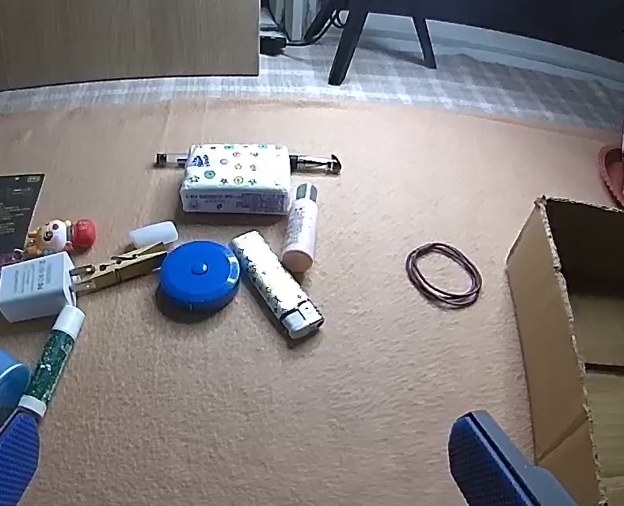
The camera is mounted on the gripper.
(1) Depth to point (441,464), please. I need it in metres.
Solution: That's 0.242 metres.
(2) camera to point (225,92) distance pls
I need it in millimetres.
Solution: That's 468 millimetres.
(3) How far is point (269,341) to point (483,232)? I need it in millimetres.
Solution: About 191 millimetres apart.
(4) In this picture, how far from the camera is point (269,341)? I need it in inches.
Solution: Maybe 11.1 inches.
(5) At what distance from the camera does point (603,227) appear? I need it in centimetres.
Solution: Estimated at 30.8 centimetres.
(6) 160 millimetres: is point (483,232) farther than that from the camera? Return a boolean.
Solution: true
